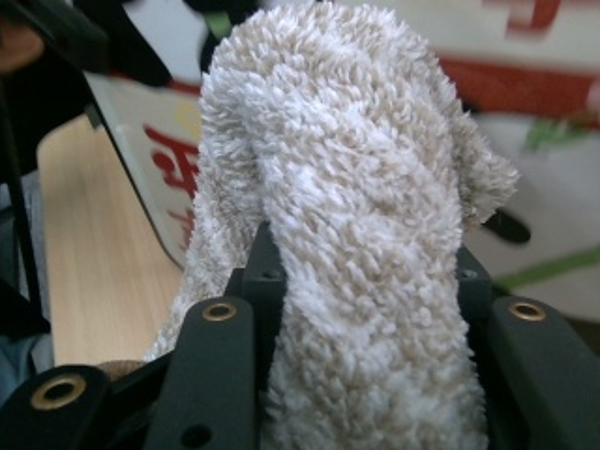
Q1. How far is pixel (492,411) located from the bunched beige terry cloth seen at (351,214)?
(A) 42.8 cm
(B) 19.6 cm
(C) 4.1 cm
(D) 8.9 cm
A1. C

Q2. Tell me the distance between the camera and pixel (285,327).
(A) 3.4 cm
(B) 1.6 cm
(C) 7.3 cm
(D) 0.7 cm
A2. C

Q3. Where along the depth axis is pixel (124,329), counting from the camera?
(A) 30.4 cm
(B) 46.7 cm
(C) 71.6 cm
A3. A

Q4. Find the depth of the bunched beige terry cloth seen at (351,214).
(A) 23.5 cm
(B) 13.2 cm
(C) 7.4 cm
A4. C

Q5. From where this photo was taken, how far away is pixel (569,150)?
(A) 7.5 cm
(B) 11.2 cm
A5. B

